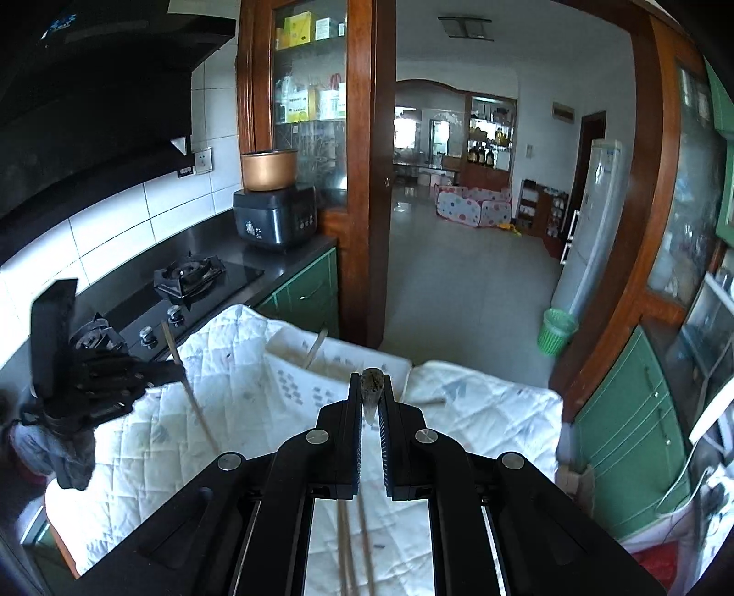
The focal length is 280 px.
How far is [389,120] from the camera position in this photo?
976 mm

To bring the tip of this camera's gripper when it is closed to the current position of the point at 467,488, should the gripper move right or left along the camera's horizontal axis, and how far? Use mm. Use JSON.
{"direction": "right", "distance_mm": 23}

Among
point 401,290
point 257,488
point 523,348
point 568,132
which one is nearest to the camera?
point 257,488

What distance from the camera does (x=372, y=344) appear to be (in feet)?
5.093

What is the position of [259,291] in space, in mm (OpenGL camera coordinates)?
(-314, 62, -799)

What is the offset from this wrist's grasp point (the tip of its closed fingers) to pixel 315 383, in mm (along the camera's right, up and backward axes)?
(-65, -55, -220)

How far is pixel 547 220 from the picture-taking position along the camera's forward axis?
329.3 centimetres

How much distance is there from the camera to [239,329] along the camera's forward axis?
612 mm

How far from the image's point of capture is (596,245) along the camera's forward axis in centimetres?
126.6

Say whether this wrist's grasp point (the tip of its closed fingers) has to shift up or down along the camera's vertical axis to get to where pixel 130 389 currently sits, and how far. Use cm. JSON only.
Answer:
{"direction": "down", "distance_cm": 2.6}

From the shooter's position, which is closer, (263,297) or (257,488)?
(257,488)

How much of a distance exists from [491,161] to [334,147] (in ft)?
13.040

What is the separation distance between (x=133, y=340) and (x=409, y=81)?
5070 millimetres

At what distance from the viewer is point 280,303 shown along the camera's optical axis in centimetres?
90.2

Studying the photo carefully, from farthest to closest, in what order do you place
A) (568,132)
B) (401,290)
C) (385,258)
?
1. (568,132)
2. (401,290)
3. (385,258)

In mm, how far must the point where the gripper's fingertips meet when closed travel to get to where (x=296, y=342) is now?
298

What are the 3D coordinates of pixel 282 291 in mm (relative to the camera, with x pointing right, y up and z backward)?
(-272, 68, -894)

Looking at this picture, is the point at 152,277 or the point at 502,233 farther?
the point at 502,233

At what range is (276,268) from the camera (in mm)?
909

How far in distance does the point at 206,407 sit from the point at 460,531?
0.516 meters

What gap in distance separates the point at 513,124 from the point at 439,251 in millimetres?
2772

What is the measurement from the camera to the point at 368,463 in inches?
14.79

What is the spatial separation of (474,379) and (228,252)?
3.237 ft

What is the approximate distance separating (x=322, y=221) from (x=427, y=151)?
13.560 ft

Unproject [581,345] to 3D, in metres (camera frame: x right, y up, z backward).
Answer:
(1.052, -0.164, -1.074)

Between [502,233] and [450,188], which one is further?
[450,188]

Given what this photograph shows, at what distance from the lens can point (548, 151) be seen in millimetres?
2895
